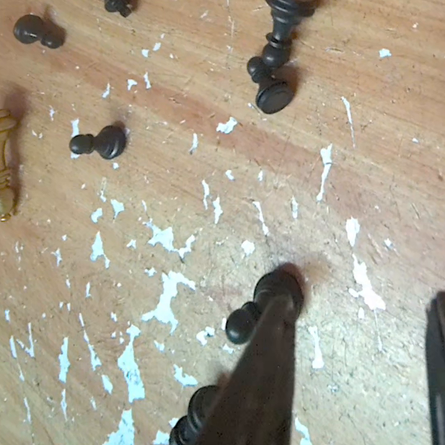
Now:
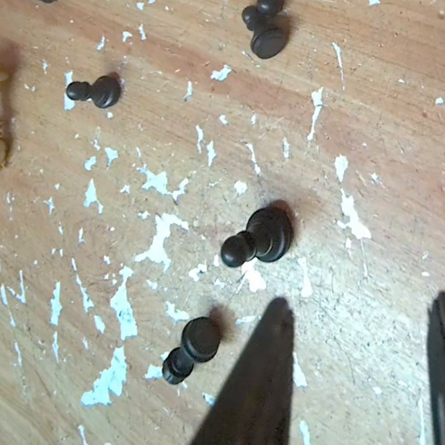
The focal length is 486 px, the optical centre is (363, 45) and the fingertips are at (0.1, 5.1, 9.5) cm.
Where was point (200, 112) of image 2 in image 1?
[205, 166]
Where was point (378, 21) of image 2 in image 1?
[389, 75]
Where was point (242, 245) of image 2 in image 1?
[249, 319]
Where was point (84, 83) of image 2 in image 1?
[88, 135]
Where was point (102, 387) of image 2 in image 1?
out of view
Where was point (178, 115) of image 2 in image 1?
[184, 168]
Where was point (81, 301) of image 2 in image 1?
[88, 358]
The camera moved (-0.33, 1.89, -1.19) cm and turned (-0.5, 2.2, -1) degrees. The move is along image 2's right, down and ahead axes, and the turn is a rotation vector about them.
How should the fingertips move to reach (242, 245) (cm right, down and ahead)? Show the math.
In image 1: (249, 319)
Lens distortion: small
Without the rotation = (249, 319) rotated by (0.5, -2.2, 1) degrees = (225, 314)
Shift in y = 314 − 245 = 69 px
Pixels from centre = 314 − 45 = 269 px
Depth = (focal length × move down − pixels from centre × move ahead) ÷ shift = (486 × 1.89 − 269 × (-1.19)) ÷ 69 = (918.54 − (-320.11)) ÷ 69 = 1238.65 ÷ 69 = 18.0 cm
Right of the camera ≈ -4.5 cm
Down from the camera ≈ 6.9 cm
From the fingertips = (right, down, depth) − fingertips = (-4.5, 6.9, 18.0) − (0.1, 5.1, 9.5) = (-4.6, 1.8, 8.5) cm
Between the fingers? no
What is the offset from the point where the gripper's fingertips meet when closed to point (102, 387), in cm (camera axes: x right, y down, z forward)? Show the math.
In image 1: out of view, so can't triangulate
Depth by eye ≈ 24.4 cm
Right of the camera ≈ -13.1 cm
Down from the camera ≈ 16.1 cm
From the fingertips = (right, down, depth) − fingertips = (-13.1, 16.1, 24.4) − (0.1, 5.1, 9.5) = (-13.2, 11.0, 14.9) cm
Between the fingers? no
